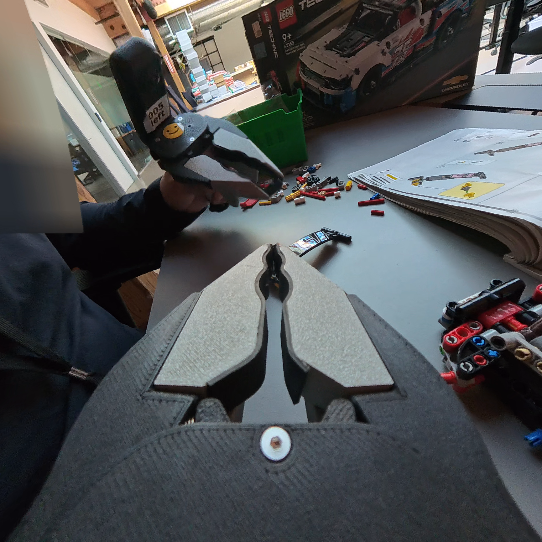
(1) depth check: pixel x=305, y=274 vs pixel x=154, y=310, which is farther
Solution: Pixel x=154, y=310, by depth.
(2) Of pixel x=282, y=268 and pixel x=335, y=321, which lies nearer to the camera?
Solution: Pixel x=335, y=321 is closest.
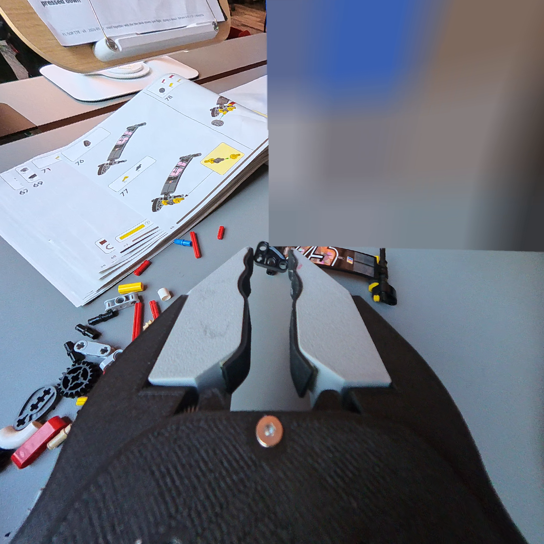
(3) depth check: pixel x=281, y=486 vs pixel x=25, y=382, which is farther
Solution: Pixel x=25, y=382, by depth.
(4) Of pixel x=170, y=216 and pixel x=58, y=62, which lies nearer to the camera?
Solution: Pixel x=170, y=216 is closest.
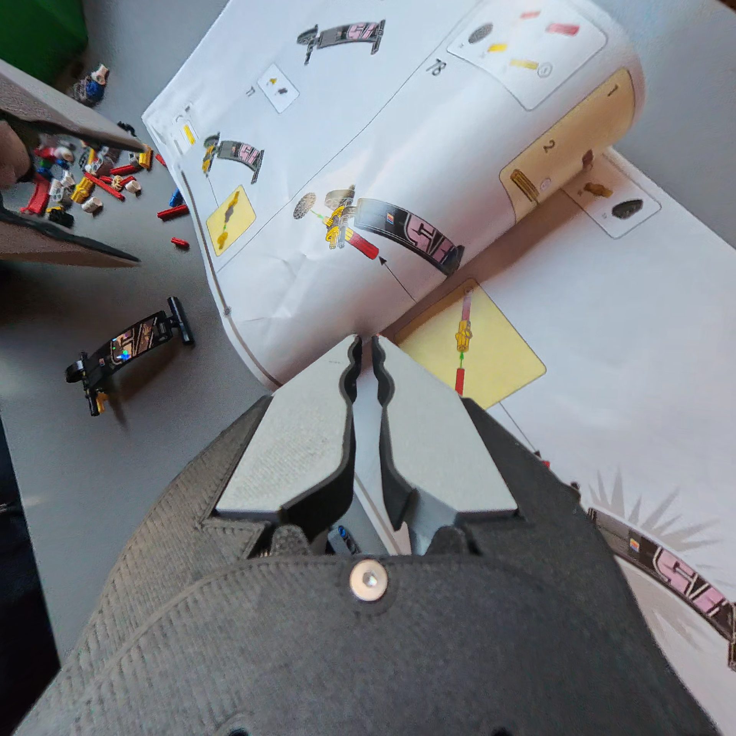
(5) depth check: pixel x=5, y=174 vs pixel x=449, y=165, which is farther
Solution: Pixel x=5, y=174, by depth.
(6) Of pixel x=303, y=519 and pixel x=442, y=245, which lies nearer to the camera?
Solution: Pixel x=303, y=519 is closest.
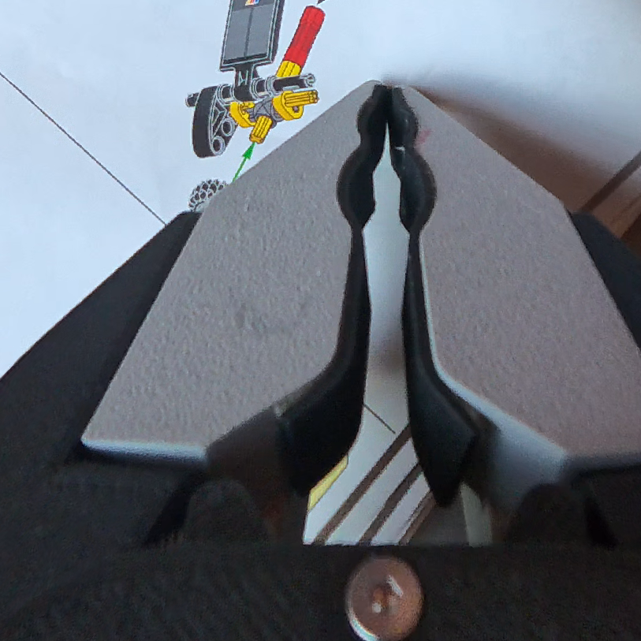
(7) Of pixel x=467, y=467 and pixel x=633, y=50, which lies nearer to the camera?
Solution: Pixel x=467, y=467 is closest.
